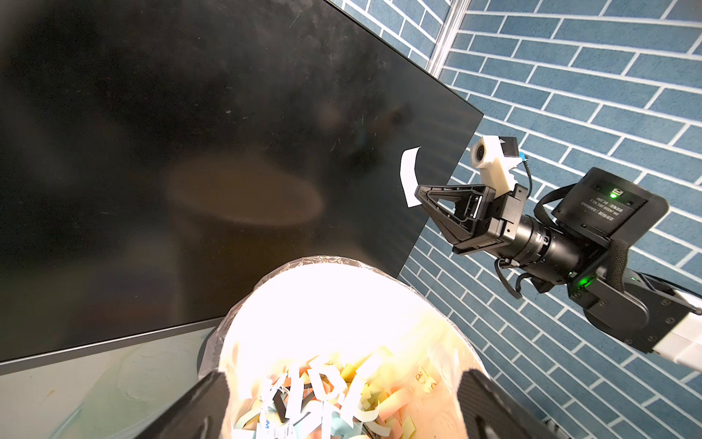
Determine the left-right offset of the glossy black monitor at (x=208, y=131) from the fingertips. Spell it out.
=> One hundred nineteen millimetres left.
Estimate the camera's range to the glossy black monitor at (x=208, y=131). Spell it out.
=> Two hundred sixteen millimetres.
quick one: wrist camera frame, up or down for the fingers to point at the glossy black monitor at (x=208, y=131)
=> Up.
